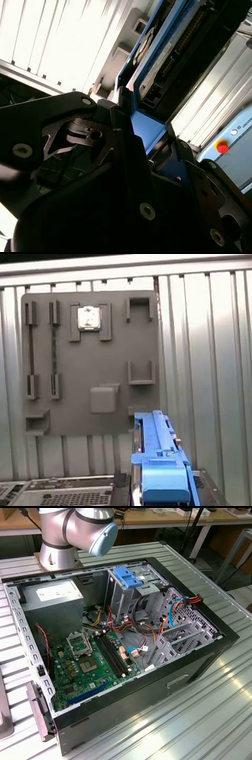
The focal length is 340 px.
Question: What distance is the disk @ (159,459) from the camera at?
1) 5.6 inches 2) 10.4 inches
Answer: 1

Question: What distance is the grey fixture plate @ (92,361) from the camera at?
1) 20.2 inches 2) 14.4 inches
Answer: 1

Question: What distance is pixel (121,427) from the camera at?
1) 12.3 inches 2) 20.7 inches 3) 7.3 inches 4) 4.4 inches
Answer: 2

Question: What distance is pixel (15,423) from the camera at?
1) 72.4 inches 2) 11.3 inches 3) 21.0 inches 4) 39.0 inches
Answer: 3

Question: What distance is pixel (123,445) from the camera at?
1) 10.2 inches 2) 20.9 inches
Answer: 2

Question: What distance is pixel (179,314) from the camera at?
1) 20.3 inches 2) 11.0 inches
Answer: 1

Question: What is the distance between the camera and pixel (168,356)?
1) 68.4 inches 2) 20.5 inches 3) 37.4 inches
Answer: 2

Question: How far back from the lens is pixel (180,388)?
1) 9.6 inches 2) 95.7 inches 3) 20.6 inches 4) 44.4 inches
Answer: 3

